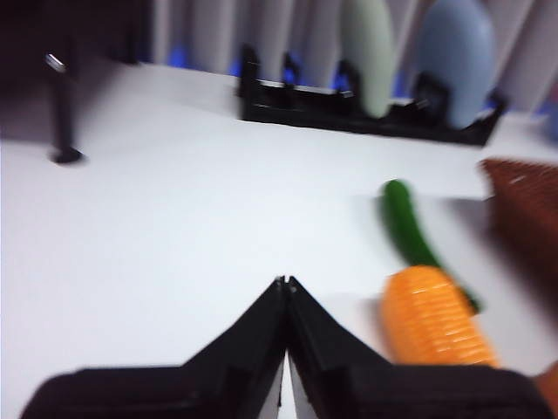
Query: Before approaching the corn at pixel (436, 318), how far must I move horizontally and vertically to be lined up (centimeters)? A rough figure will do. Number only. Positive means right and up.
Result: 9, -7
Query: How far apart sideways are the gripper tips and the cucumber at pixel (410, 232), and in what direction (centimeters)? A rough figure will do. Number only. Positive means right.
Result: 11
Query: How far must you still advance to be level with the cucumber at pixel (410, 232) (centimeters)? A rough figure will do. Number only.
Result: 21
